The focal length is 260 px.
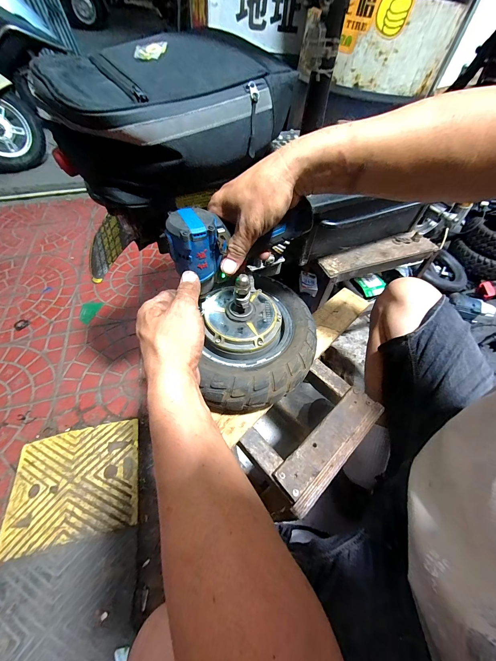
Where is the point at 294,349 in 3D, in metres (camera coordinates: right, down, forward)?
(0.068, 0.028, 0.378)

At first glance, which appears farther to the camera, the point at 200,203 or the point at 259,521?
the point at 200,203

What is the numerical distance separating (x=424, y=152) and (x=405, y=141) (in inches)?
0.81

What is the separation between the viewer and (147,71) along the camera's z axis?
28.4 cm

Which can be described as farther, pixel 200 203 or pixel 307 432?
pixel 307 432

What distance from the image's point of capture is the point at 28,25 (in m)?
1.61

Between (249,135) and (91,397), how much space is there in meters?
0.79

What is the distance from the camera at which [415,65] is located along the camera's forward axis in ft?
3.10

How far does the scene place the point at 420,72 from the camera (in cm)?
97.1

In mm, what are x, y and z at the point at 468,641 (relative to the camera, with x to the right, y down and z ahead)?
(150, 213, 177)

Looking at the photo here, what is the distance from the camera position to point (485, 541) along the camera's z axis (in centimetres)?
22.2

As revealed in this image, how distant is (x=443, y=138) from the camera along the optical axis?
0.776ft

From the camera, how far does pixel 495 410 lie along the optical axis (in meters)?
0.28

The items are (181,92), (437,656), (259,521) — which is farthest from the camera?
(181,92)

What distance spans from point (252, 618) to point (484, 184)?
401 millimetres

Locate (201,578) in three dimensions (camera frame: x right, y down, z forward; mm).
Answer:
(-27, 144, 150)

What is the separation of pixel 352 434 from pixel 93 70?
583 mm

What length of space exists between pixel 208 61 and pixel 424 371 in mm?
561

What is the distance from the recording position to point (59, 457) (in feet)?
2.14

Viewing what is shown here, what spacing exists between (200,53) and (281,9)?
1446 mm

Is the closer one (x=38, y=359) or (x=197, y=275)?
(x=197, y=275)

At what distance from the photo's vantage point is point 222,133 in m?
0.30

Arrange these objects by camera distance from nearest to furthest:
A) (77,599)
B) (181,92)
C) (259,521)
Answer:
(259,521) → (181,92) → (77,599)
